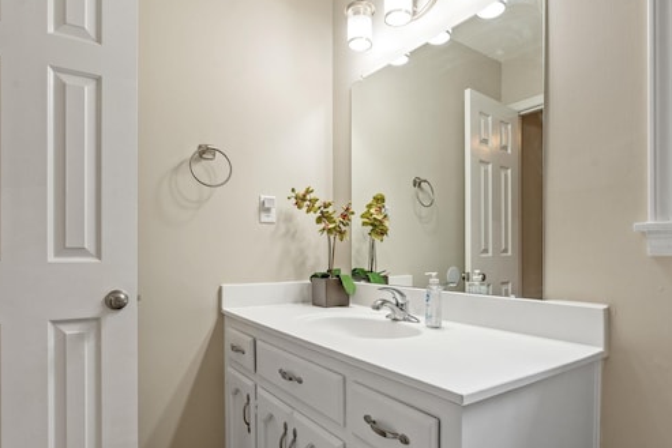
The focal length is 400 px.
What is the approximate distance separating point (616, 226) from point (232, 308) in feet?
4.70

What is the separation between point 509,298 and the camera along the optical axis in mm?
1209

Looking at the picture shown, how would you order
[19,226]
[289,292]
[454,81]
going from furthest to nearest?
1. [289,292]
2. [454,81]
3. [19,226]

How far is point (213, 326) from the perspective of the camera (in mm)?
1743

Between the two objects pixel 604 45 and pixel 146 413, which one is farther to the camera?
pixel 146 413

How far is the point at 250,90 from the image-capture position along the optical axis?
6.20 ft

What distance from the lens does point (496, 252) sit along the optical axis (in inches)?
51.3

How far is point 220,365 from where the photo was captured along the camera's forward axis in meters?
1.75

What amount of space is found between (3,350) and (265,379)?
0.74 m

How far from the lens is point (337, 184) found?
2083mm

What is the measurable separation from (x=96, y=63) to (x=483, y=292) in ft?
4.65

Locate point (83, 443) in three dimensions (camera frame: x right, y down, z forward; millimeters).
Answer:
(-771, 674, 1229)

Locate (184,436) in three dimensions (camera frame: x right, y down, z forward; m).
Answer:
(-0.63, 0.89, 1.65)

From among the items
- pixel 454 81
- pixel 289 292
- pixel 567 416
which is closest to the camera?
pixel 567 416

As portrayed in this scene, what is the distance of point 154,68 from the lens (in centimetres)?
169

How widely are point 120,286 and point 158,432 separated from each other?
71 centimetres

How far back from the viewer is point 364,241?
6.31ft

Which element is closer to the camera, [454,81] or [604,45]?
[604,45]

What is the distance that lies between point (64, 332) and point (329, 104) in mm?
1519

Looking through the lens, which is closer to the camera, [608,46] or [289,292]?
[608,46]

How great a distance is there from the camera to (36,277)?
3.88 ft

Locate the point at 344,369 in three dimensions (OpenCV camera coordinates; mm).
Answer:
(22, 368, 994)

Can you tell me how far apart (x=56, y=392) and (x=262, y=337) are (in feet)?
2.02
